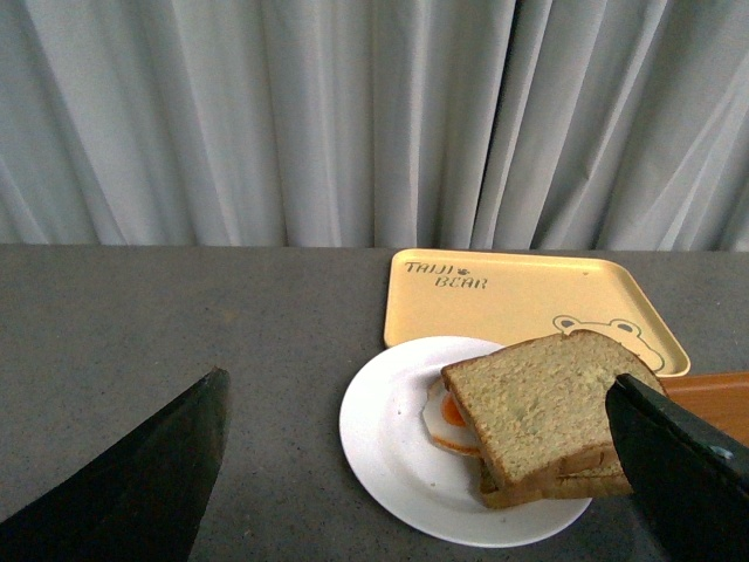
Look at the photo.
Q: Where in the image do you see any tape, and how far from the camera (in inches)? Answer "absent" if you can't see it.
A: absent
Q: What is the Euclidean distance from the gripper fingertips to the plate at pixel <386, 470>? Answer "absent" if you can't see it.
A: roughly 10.8 inches
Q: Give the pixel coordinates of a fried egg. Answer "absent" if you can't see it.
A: <444, 417>
